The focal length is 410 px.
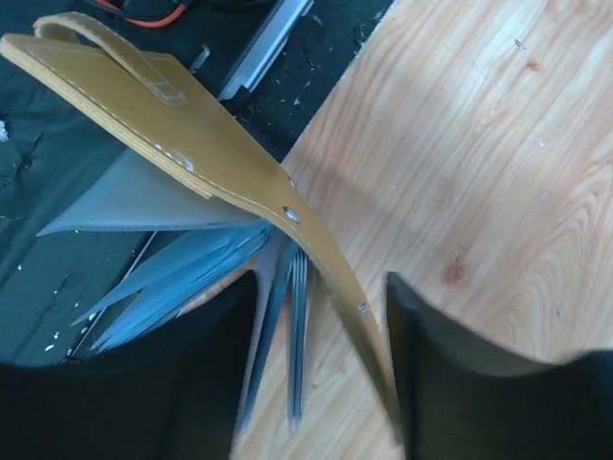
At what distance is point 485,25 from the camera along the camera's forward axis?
0.741 ft

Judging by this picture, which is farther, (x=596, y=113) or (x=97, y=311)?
(x=596, y=113)

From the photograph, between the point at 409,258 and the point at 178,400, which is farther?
the point at 409,258

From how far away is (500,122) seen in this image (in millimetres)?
230

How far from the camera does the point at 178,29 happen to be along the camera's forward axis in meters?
0.200

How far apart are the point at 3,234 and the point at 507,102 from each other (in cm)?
26.6

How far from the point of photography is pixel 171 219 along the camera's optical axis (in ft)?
0.379

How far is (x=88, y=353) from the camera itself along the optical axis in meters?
0.205

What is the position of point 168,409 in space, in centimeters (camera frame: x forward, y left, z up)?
(6.3, 2.0, -2.7)

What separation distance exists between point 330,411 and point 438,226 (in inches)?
4.62

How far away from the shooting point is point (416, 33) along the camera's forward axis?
0.722 feet

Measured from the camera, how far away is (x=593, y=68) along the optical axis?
23.7cm

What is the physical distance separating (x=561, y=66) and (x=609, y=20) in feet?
0.152

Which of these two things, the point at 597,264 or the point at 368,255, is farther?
the point at 597,264

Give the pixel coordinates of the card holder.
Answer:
(214, 144)

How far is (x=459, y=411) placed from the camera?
4.8cm

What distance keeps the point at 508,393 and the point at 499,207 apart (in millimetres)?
215

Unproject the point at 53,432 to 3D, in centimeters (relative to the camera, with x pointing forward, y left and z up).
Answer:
(4.4, 2.6, -2.1)
